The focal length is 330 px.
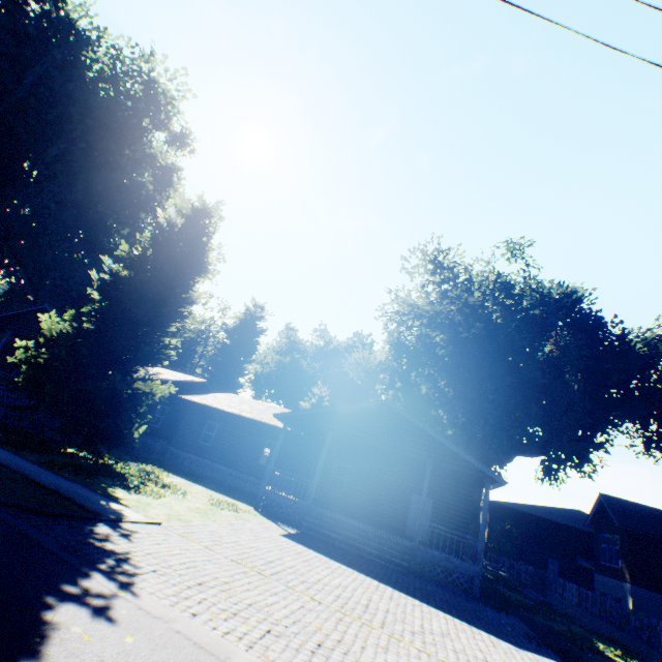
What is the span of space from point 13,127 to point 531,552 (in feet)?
220

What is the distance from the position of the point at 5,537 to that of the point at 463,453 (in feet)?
48.2

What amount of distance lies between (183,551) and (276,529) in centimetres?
721

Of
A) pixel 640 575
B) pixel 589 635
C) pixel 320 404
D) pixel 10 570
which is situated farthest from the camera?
pixel 320 404

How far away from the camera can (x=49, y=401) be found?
38.5 feet

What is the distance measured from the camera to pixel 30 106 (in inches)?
1037

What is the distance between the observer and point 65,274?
3300 centimetres

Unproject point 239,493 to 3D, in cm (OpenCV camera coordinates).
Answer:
(-563, 1001, 2034)

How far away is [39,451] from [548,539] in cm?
5321

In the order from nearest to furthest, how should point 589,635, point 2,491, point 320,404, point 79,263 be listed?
point 2,491
point 589,635
point 79,263
point 320,404

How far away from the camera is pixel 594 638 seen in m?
13.4

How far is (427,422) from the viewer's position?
102 ft

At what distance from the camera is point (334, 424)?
1716 cm

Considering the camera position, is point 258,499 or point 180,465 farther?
point 180,465

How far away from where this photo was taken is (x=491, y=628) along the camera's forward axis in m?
9.36

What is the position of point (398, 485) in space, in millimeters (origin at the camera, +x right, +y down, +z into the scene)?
(4020, 9176, 19641)

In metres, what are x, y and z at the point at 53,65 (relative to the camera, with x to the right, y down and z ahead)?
(-21.47, -20.51, 25.59)

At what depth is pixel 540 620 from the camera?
43.9ft

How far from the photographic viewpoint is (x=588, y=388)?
34531mm

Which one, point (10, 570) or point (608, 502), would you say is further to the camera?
point (608, 502)

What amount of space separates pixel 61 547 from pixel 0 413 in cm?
1367

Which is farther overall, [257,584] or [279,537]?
[279,537]

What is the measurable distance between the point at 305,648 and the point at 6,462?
29.3 feet
